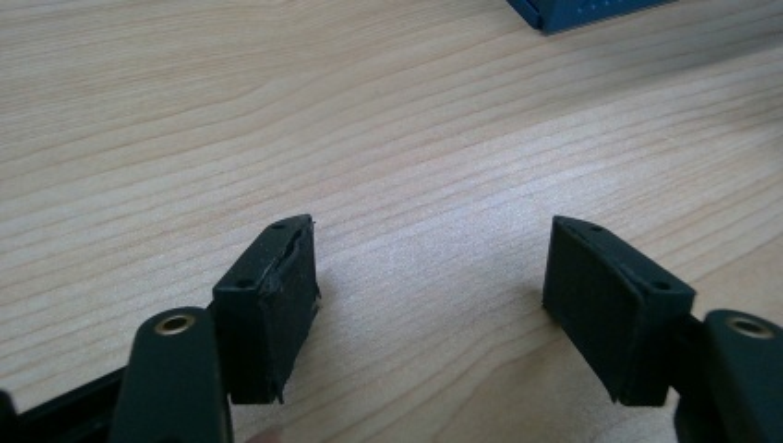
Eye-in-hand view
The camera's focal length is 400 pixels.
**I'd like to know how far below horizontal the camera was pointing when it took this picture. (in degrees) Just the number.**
60

